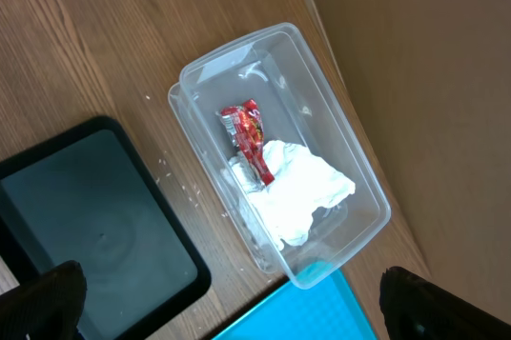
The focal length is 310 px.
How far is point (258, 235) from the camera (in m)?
0.471
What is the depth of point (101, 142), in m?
0.419
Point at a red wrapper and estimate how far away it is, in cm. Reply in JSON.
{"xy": [240, 116], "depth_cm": 46.5}
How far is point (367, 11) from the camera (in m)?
0.484
